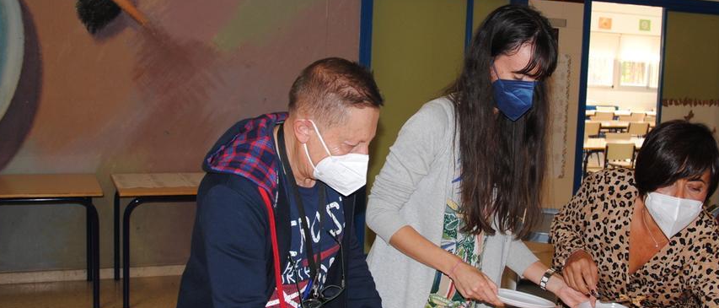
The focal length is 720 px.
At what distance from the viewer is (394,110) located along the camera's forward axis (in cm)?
592

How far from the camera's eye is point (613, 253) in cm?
211

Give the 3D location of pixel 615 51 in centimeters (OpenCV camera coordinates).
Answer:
(352, -140, 976)

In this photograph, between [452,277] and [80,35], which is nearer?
[452,277]

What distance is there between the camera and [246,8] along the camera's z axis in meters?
5.30

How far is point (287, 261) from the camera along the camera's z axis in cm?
158

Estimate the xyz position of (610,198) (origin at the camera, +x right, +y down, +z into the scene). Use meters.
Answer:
(0.75, 0.13, 2.13)

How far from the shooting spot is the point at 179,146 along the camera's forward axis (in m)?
5.28

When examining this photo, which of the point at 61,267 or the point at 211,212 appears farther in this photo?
the point at 61,267

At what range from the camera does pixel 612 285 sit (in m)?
2.13

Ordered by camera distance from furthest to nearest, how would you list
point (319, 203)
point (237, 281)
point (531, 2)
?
point (531, 2) > point (319, 203) > point (237, 281)

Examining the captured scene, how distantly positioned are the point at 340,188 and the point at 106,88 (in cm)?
385

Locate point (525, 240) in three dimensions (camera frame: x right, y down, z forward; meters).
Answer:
(0.56, 0.29, 2.43)

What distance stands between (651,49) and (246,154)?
9579mm

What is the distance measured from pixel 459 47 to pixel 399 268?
13.9 ft

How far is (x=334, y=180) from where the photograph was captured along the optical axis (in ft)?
5.35

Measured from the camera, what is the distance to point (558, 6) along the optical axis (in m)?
6.09

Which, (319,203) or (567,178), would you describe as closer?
(319,203)

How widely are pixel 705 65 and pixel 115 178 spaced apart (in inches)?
216

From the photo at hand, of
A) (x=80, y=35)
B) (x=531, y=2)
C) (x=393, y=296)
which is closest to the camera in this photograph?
(x=393, y=296)

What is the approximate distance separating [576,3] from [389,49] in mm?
1730

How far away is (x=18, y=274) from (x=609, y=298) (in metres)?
4.26

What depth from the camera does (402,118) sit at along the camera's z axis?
235 inches
